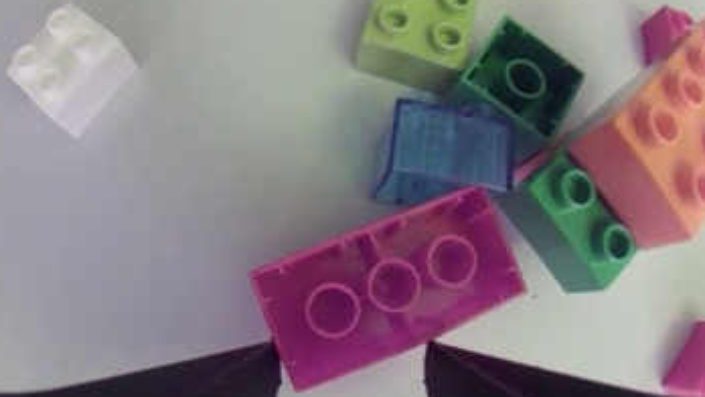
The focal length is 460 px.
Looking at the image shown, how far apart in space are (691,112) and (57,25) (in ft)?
0.573

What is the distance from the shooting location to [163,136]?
0.441ft

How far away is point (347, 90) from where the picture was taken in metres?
0.143

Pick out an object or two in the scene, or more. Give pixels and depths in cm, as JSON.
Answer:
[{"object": "long brick", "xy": [387, 286], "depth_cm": 10.5}, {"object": "big brick", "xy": [671, 132], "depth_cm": 7.8}]

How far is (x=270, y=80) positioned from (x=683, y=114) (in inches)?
4.59

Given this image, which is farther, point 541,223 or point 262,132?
point 262,132

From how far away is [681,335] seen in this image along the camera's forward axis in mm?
135

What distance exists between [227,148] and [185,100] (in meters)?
0.023

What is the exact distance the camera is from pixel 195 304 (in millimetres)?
124

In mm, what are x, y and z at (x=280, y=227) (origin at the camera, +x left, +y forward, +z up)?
(21, 131, -8)

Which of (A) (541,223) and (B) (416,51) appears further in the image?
(B) (416,51)

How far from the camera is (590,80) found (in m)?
0.154

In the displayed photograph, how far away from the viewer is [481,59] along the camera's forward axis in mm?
127

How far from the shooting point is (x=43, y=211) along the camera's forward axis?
125mm

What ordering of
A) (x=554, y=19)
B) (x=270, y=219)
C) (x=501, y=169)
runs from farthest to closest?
1. (x=554, y=19)
2. (x=270, y=219)
3. (x=501, y=169)

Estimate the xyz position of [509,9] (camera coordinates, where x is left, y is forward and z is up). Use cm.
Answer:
(-5.9, 15.8, 7.3)

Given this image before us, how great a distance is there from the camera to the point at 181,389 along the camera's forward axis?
0.059m

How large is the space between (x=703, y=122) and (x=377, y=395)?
0.112m
